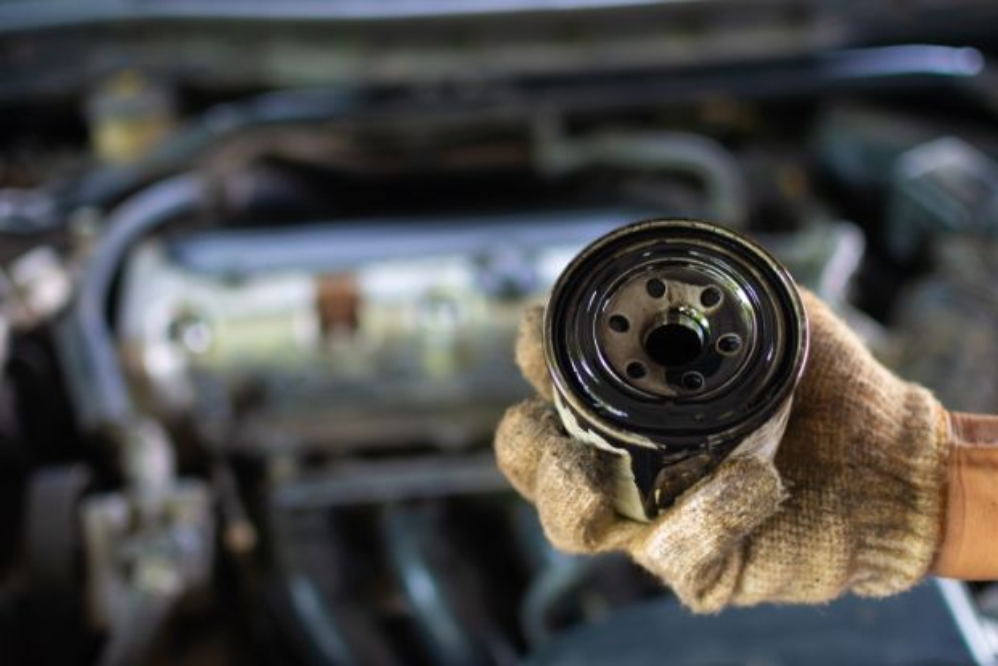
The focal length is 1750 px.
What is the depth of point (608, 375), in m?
0.463
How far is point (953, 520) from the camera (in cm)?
50.5
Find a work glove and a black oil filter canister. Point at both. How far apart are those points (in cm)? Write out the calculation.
Work glove: pixel (759, 502), depth ≈ 47.5 cm
Black oil filter canister: pixel (672, 353), depth ≈ 47.7 cm
Difference across the image ≈ 4.7 cm
Depth difference = 47.7 - 47.5 = 0.2 cm
Distance = sqrt(difference across the image^2 + depth difference^2) = sqrt(4.7^2 + 0.2^2) = 4.7 cm
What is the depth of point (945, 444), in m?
0.512
